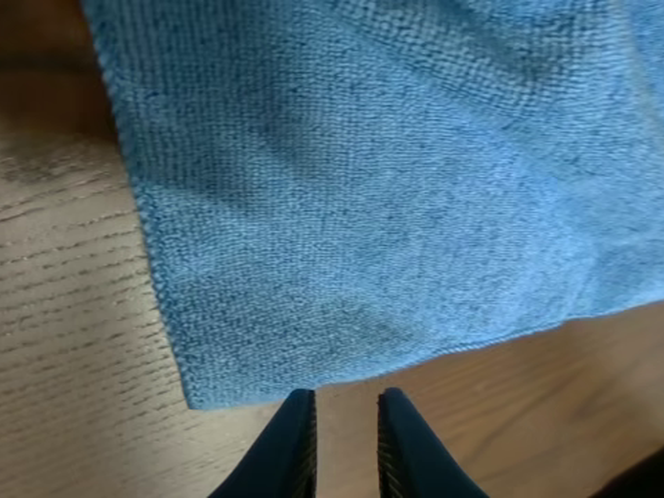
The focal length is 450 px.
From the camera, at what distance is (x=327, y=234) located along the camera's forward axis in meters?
0.131

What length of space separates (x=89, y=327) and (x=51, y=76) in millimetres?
63

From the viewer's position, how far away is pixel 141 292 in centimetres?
12.1

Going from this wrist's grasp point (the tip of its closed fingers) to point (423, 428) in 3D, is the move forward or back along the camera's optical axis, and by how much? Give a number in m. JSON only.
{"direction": "back", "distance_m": 0.021}

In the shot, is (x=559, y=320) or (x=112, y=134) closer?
(x=112, y=134)

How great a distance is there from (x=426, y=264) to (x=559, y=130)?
0.191ft

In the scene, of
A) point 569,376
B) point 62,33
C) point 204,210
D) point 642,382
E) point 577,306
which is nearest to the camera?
point 62,33

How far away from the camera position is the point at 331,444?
0.189m

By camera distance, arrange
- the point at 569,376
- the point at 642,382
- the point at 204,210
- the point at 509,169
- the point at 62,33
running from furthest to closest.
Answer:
1. the point at 642,382
2. the point at 569,376
3. the point at 509,169
4. the point at 204,210
5. the point at 62,33

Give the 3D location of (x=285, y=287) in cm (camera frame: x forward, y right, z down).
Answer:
(13.5, -1.4, 1.1)

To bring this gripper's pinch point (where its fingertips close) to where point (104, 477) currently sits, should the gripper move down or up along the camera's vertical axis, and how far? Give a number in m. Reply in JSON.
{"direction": "down", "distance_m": 0.042}

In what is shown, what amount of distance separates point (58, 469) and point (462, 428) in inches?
6.98

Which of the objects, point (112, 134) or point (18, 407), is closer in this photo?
point (112, 134)

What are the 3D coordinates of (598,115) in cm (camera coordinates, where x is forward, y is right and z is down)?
(13.3, 8.0, -4.0)

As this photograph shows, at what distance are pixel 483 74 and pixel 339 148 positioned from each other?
0.043 m

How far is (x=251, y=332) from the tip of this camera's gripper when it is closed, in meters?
0.048

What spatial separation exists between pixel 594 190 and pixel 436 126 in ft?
0.233

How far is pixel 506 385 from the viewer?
8.84 inches

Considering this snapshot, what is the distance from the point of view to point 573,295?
0.640 ft

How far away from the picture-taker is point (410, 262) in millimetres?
149

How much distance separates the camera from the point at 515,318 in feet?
0.614

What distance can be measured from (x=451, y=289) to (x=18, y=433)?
0.142 meters

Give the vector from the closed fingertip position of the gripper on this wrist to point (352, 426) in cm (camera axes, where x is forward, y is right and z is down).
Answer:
(9.4, 0.8, 4.1)

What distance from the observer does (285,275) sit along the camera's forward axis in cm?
13.3

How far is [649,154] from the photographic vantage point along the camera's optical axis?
0.494 feet

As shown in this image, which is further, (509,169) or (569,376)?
(569,376)

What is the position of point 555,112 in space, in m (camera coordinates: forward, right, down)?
(0.128, 0.065, -0.039)
